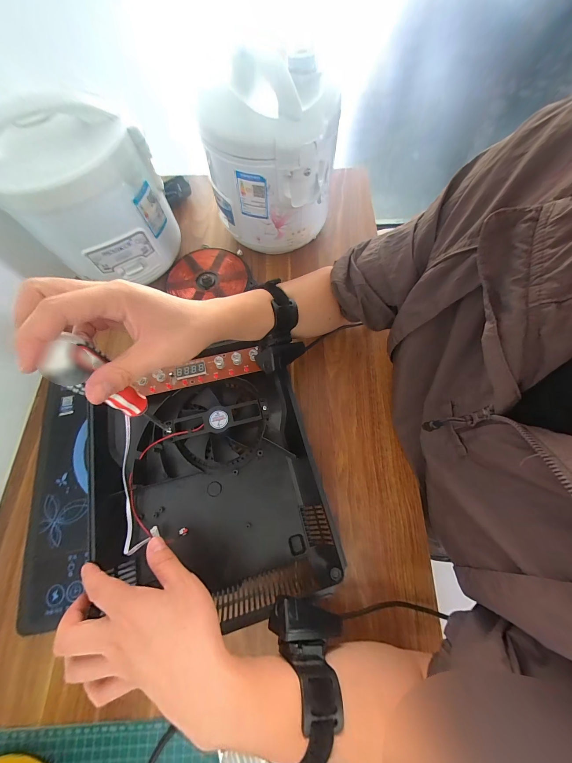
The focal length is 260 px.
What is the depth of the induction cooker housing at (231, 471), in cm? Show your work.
Endpoints: (224, 351), (224, 634)
Physical size: about 38.4 cm
Size in the image = 634 - 351 = 283 px
Depth = focal length * physical size / size in the image = 260 * 38.4 / 283 = 35.3 cm
